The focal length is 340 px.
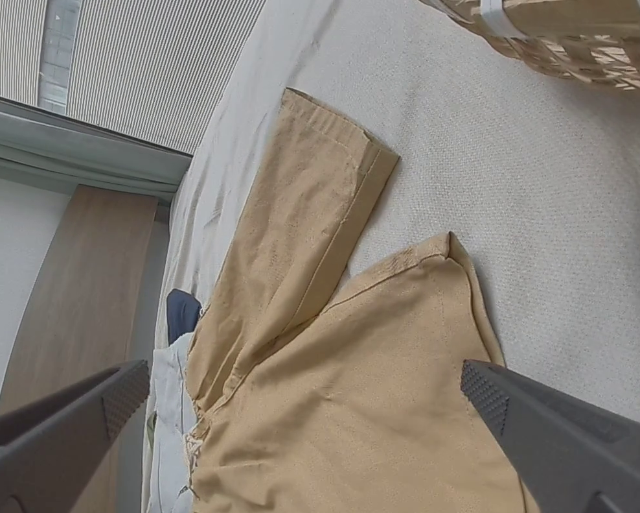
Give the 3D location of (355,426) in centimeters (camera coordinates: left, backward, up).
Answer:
(-2.4, -21.7, -11.3)

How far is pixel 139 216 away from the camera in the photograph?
1353 mm

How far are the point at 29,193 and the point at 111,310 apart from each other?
71.6 cm

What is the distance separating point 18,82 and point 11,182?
0.46 m

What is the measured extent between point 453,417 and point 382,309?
75 millimetres

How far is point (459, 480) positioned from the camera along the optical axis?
0.14 m

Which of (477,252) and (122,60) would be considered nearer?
(477,252)

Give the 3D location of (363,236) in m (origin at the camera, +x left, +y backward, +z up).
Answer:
(-0.032, -0.242, 0.014)

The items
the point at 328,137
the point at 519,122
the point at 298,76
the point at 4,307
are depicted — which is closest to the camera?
the point at 519,122

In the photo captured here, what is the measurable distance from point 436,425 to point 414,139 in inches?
6.68

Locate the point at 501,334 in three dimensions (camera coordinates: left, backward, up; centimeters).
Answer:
(-8.0, -14.0, -3.6)

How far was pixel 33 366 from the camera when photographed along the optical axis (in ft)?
2.84

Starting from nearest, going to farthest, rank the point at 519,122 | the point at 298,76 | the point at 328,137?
the point at 519,122 → the point at 328,137 → the point at 298,76

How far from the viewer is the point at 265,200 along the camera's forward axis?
0.36 metres

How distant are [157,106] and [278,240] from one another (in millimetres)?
1202

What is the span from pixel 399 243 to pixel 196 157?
123.8 centimetres

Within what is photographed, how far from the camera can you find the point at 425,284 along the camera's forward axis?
18.3 centimetres

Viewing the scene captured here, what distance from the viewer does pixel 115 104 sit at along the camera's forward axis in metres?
1.14

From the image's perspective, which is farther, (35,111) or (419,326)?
(35,111)

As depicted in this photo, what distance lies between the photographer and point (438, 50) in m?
0.20

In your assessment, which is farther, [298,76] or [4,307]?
[4,307]

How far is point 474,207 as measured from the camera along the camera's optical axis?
0.16 metres

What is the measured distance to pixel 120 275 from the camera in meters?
1.18
